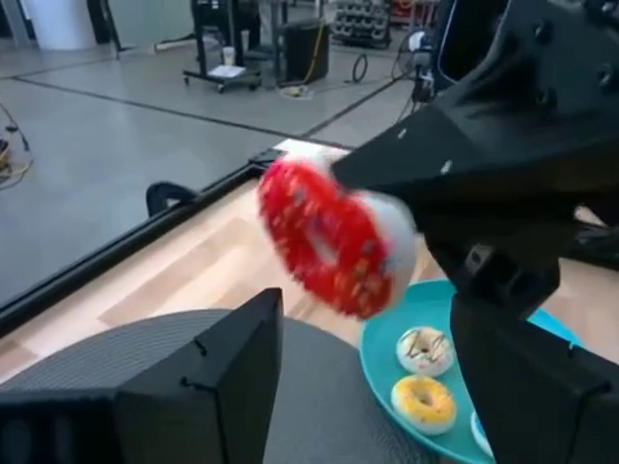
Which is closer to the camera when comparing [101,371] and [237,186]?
[101,371]

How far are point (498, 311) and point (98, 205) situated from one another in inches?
103.23

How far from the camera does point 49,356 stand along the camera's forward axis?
14.92 inches

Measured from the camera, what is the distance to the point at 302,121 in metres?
3.53

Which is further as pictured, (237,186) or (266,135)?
(266,135)

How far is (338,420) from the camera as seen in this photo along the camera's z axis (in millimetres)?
323

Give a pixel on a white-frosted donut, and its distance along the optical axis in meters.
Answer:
[426,348], 0.355 meters

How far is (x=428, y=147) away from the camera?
110 mm

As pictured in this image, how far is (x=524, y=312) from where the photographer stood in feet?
0.55

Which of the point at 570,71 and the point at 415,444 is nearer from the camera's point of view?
the point at 570,71

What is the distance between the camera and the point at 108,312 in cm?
42.8

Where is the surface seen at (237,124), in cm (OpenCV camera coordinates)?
(-59.0, -89.6, 352.7)

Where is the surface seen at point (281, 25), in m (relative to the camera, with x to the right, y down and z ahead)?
(-0.274, -2.087, 4.236)

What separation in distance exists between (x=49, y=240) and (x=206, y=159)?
44.87 inches

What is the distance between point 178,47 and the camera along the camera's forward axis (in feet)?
17.54

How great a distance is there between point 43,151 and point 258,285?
3.22m

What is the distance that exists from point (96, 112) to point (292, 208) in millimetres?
4245

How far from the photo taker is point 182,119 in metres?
3.65
